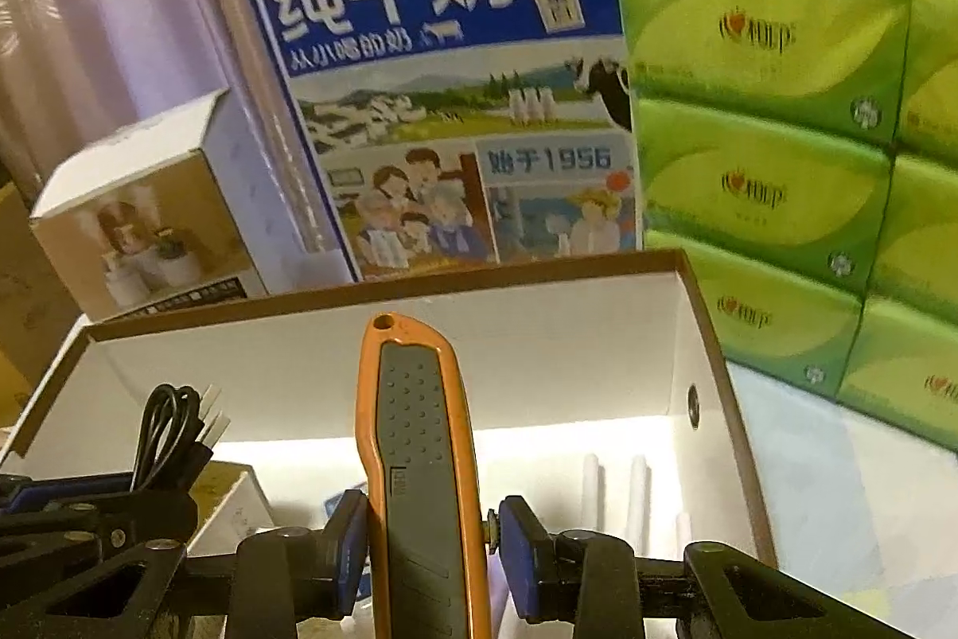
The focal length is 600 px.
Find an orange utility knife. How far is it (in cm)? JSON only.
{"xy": [433, 624], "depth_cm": 12.1}
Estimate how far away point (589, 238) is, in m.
0.376
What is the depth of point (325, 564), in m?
0.097
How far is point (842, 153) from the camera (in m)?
0.203
